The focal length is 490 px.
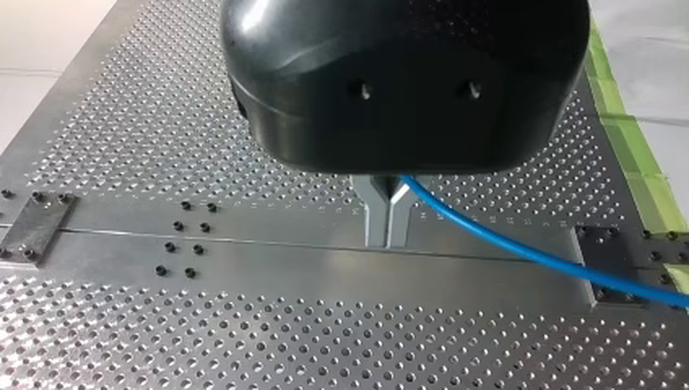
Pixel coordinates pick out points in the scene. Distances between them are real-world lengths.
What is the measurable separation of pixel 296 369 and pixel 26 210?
365 mm

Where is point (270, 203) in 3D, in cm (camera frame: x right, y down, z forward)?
(-9.4, -0.8, 58.2)

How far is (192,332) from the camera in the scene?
47.7 centimetres

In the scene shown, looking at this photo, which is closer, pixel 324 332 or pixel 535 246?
pixel 324 332

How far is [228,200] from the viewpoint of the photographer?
0.58m

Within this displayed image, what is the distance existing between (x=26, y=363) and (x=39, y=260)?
11.4cm

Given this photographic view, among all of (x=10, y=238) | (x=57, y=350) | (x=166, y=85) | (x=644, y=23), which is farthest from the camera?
(x=644, y=23)

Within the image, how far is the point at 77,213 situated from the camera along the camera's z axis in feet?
1.85

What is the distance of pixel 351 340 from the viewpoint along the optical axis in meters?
0.47

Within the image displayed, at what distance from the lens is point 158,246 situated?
538mm

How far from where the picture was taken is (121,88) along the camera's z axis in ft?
2.36

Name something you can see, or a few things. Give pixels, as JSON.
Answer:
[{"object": "blue cable", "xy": [520, 249]}]

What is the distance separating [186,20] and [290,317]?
0.60 m

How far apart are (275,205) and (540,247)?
304 millimetres

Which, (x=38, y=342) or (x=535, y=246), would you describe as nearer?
(x=38, y=342)

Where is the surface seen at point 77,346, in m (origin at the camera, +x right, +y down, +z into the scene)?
(-0.254, 0.127, 0.461)

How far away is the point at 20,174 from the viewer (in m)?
0.60

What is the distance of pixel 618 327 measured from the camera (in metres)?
0.49
